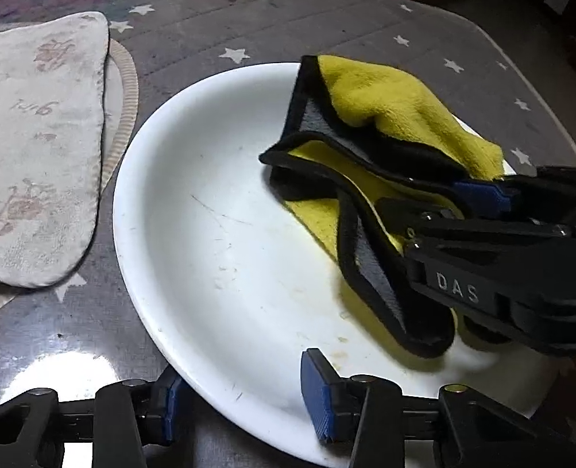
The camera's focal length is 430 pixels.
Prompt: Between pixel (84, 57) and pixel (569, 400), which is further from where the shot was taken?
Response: pixel (84, 57)

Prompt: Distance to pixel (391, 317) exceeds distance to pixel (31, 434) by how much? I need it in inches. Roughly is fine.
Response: ~4 inches

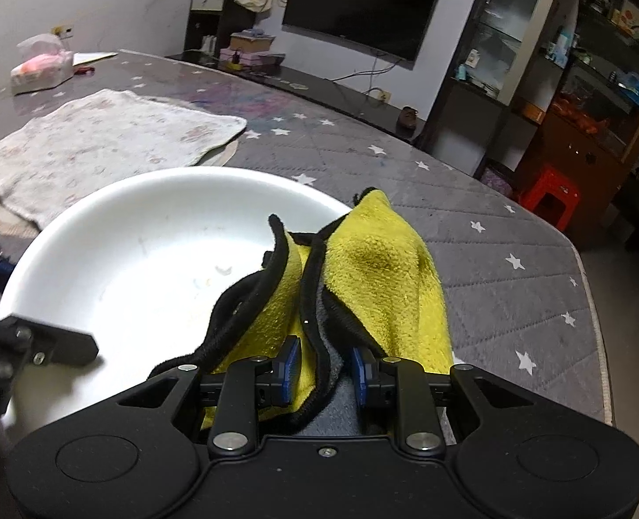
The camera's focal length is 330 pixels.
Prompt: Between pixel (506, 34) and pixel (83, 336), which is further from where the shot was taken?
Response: pixel (506, 34)

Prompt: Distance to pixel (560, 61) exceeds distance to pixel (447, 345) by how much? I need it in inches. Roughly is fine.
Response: ~41 inches

